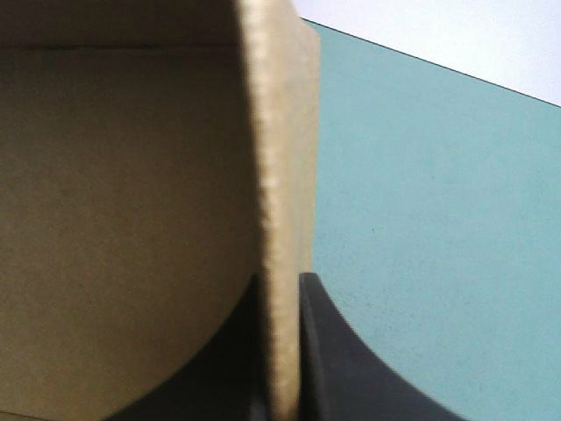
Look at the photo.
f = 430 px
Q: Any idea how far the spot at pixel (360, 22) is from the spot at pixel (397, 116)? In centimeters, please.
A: 12.6 cm
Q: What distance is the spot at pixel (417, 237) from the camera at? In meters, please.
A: 0.423 m
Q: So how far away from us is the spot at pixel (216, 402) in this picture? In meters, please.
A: 0.063 m
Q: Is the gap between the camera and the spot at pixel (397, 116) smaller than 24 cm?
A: Nope
